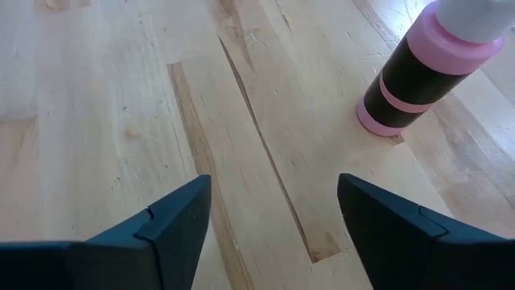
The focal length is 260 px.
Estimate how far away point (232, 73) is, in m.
0.187
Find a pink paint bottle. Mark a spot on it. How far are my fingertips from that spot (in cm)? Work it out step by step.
Where the fingertips would meet: at (281, 187), depth ≈ 10.9 cm
Pink paint bottle: at (451, 40), depth ≈ 10.2 cm
Ahead = object depth − fingertip depth = 10.2 − 10.9 = -0.7 cm
Right of the fingertips ≈ 6.7 cm
Down from the fingertips ≈ -5.9 cm
Distance = √(ahead² + right² + down²) = √((-0.7)² + 6.7² + (-5.9)²) = 9.0 cm
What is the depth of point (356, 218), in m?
0.091
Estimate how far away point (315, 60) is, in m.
0.194
